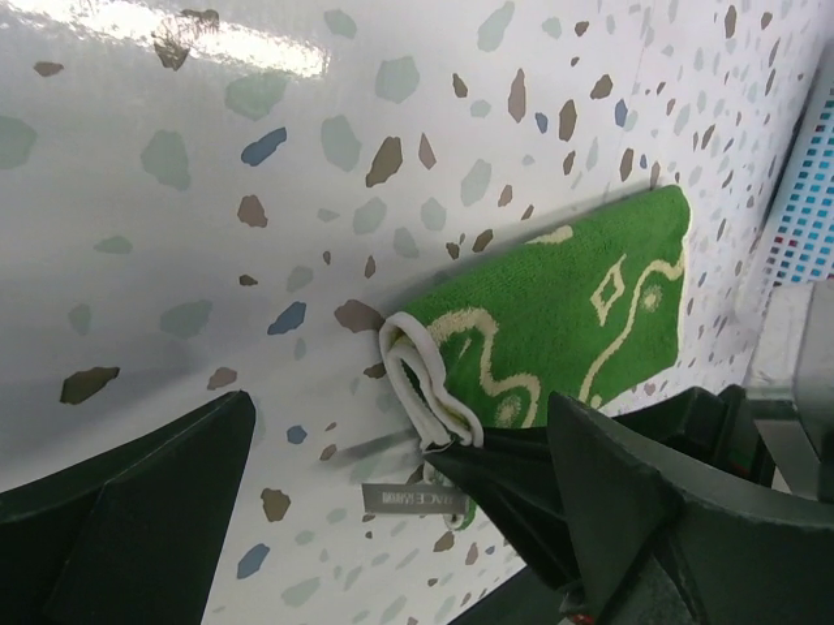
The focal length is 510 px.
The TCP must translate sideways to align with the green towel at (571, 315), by 8.8 centimeters right.
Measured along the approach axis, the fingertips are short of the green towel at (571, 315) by 10.3 centimeters.
